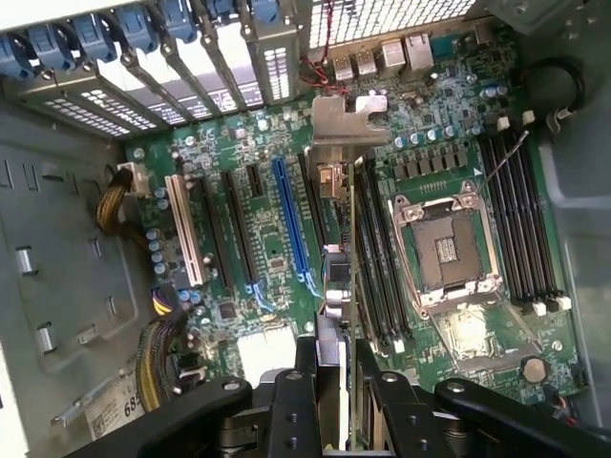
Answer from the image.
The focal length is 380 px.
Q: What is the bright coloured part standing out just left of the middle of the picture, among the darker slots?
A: It is a long, narrow blue expansion slot.
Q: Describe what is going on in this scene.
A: A black gripper reaches in from the bottom of the view, holding a thin card with a metal bracket above the inside of an open desktop computer. Below it is a green board with an empty processor socket and rows of slots, surrounded by grey metal case walls and bundled cables.
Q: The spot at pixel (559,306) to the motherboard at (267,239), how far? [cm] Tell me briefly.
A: Looks like 23 centimetres.
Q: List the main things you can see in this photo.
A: Circuit board, CPU socket, memory slots, expansion slots, cable bundles, metal case, black gripper, held card
